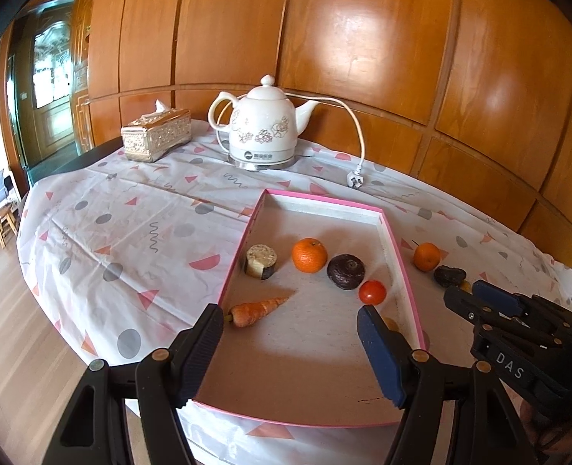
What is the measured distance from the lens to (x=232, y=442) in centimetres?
12.6

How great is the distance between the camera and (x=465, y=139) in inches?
15.79

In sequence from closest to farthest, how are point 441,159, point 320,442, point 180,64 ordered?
point 320,442 → point 441,159 → point 180,64

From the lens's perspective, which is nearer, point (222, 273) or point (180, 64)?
point (222, 273)

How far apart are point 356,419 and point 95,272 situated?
0.328 metres

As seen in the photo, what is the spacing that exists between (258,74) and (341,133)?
27.0 cm

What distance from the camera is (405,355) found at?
0.232 feet

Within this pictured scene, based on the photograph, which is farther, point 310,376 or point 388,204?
point 388,204

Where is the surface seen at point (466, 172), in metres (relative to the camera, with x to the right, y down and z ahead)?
(0.439, -0.154, 0.440)

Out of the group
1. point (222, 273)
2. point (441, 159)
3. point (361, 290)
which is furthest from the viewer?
point (441, 159)

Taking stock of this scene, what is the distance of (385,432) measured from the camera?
132 mm

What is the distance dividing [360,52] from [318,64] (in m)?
0.103

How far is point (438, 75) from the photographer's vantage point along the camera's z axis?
35.1cm

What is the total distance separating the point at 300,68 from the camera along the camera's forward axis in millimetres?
471

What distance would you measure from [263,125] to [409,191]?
349 millimetres

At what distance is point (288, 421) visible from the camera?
5.52 inches

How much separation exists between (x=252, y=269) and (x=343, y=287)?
100 millimetres

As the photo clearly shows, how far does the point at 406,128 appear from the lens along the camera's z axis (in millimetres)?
459

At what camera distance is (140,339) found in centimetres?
17.7

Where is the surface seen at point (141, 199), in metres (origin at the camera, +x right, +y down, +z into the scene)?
(-0.258, -0.062, 0.362)

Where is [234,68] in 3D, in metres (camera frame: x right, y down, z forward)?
(-0.141, -0.452, 0.522)

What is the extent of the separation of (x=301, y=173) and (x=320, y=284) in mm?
283

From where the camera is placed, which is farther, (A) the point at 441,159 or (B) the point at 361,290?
(A) the point at 441,159
